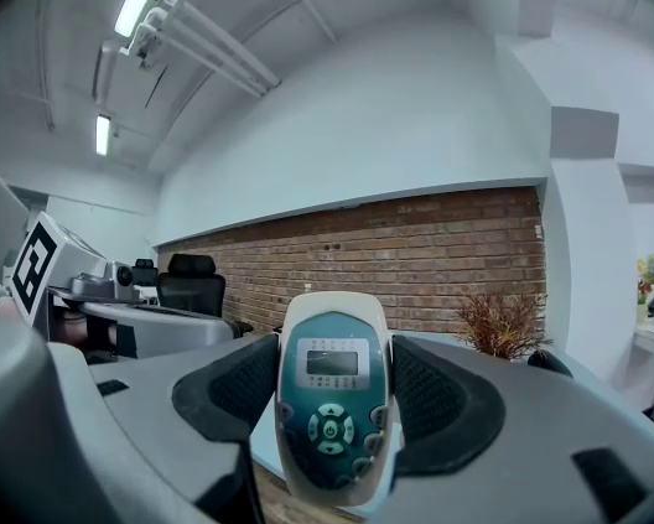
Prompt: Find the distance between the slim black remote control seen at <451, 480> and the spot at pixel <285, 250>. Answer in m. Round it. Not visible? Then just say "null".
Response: null

Prompt: Does the spot at pixel <218, 193> appear closer to the camera than the spot at pixel <455, 117> in this picture?
Response: no

